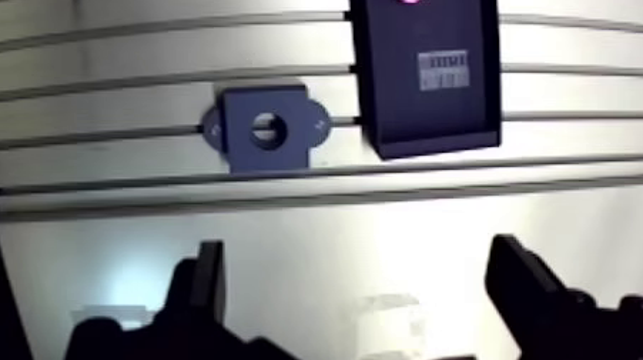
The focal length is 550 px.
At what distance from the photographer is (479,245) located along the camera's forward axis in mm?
583

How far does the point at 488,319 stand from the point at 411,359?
0.102m

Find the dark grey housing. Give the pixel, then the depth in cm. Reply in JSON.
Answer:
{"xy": [238, 143], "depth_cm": 49.0}

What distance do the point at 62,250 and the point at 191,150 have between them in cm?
17.5

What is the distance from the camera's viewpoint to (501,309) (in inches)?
6.39

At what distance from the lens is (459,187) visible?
22.08 inches

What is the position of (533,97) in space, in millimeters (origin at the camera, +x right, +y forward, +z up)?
(222, 535, 85)

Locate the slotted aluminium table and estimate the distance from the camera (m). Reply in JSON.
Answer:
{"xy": [89, 59], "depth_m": 0.469}

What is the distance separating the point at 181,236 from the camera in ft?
1.739

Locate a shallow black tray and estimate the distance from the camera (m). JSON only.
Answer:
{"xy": [432, 100], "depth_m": 0.517}

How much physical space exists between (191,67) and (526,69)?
0.334 meters

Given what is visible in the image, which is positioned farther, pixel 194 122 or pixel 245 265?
pixel 245 265

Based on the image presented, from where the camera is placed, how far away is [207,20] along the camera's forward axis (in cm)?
47.8

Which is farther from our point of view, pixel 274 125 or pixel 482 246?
pixel 482 246

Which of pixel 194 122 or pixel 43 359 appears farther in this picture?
pixel 43 359

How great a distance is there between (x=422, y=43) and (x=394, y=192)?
15.1 centimetres

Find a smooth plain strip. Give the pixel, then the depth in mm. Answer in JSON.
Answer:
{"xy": [372, 222], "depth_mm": 550}

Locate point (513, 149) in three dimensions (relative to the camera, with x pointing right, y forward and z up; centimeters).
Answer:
(20.3, 55.2, 3.2)

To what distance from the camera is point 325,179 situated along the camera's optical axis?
0.541 meters

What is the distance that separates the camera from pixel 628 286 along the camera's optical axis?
2.075ft

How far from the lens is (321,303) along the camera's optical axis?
1.887 ft
